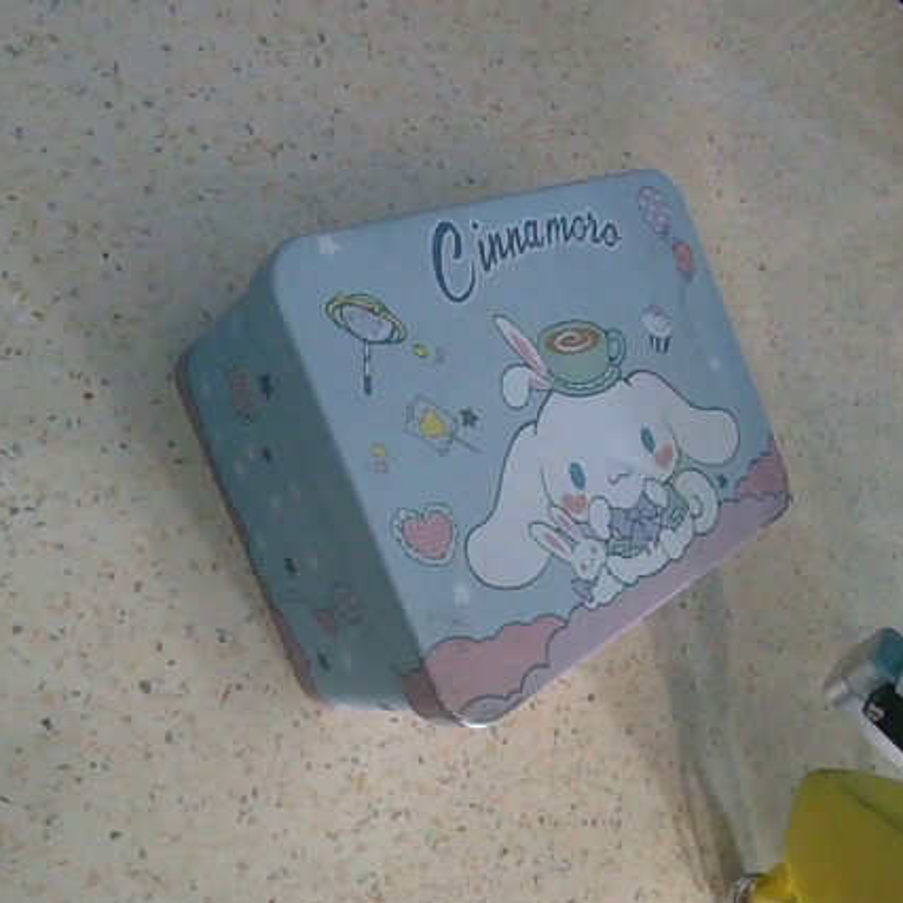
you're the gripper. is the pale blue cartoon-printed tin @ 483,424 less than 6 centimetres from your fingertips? No
